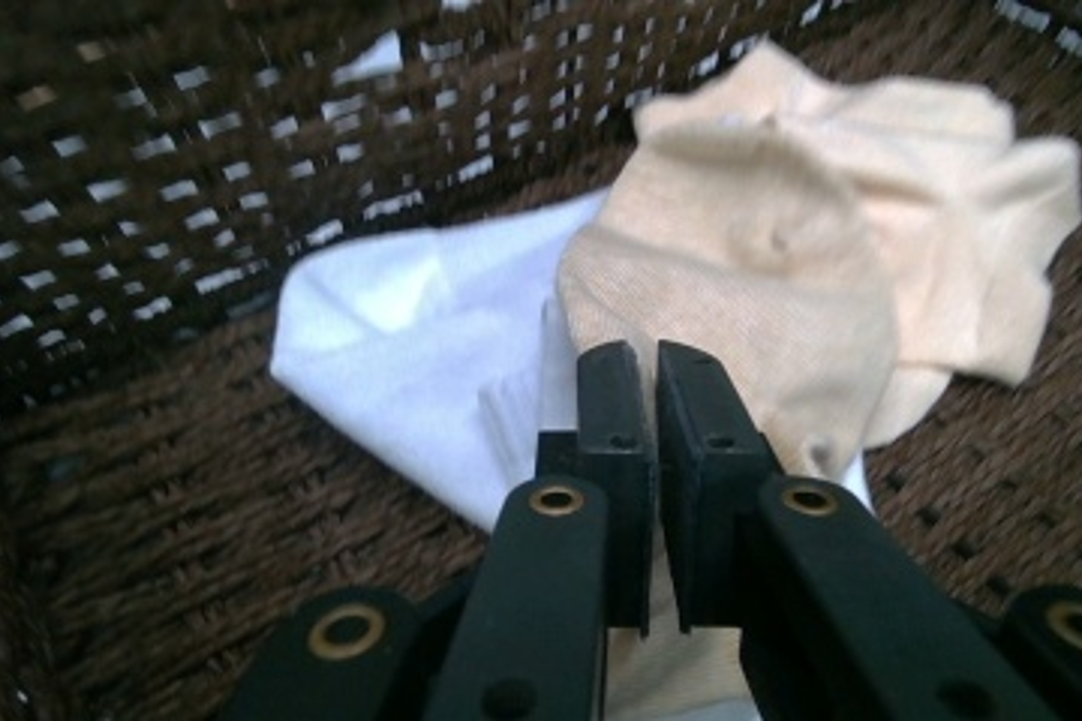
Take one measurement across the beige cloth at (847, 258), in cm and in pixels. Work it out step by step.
Actual span ~ 12.0 cm
Edge pixels: (640, 150), (1032, 355)
Apparent span = sqrt((1032 - 640)**2 + (355 - 150)**2) = 442 px
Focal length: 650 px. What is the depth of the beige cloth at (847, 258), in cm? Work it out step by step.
Depth = focal length * actual span / apparent span = 650 * 12.0 / 442 = 17.6 cm
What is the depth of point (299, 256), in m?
0.189
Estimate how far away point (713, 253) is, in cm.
17.0
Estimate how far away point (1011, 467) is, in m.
0.168
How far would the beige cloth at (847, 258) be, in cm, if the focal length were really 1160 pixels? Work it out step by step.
Depth = focal length * actual span / apparent span = 1160 * 12.0 / 442 = 31.5 cm
